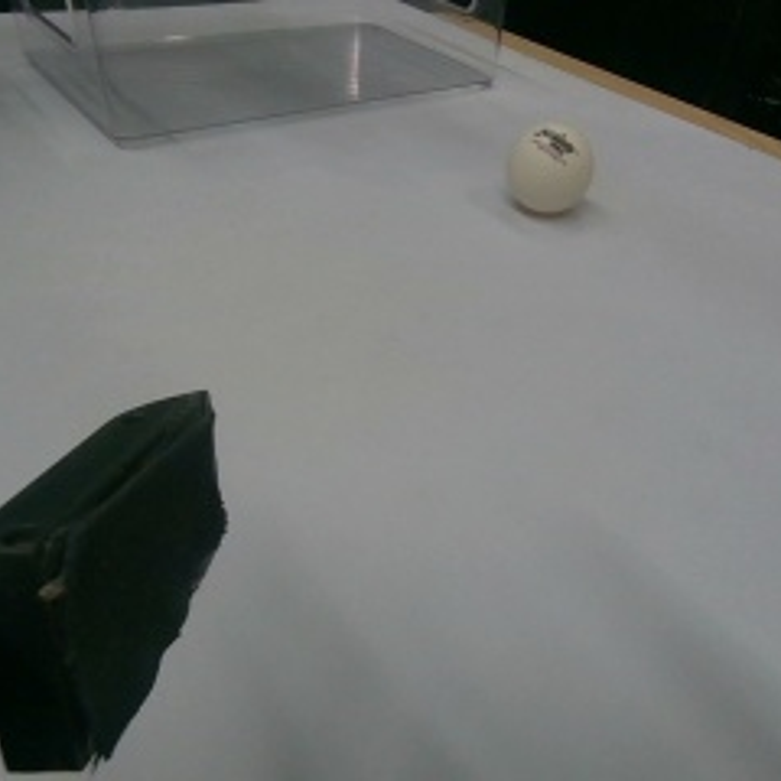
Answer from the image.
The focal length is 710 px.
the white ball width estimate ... 3.5 cm
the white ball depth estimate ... 30.3 cm
